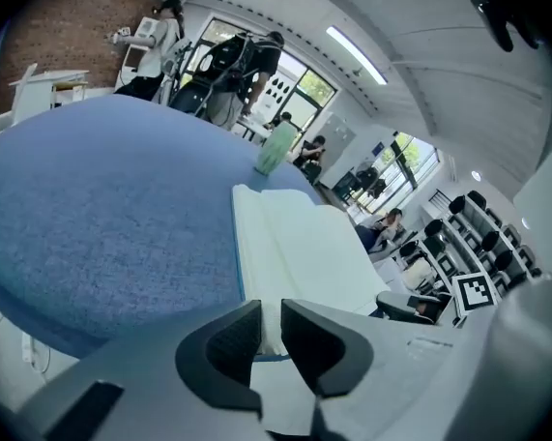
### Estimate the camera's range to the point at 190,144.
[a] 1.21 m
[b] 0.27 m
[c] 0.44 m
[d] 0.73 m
b

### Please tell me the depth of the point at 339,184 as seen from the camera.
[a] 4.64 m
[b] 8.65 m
a

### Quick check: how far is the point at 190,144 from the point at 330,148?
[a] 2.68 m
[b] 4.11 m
b

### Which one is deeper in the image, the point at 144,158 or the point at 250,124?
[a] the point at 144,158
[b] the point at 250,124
b

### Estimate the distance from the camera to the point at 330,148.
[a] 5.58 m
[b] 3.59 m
b

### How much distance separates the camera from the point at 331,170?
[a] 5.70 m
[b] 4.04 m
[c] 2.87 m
b

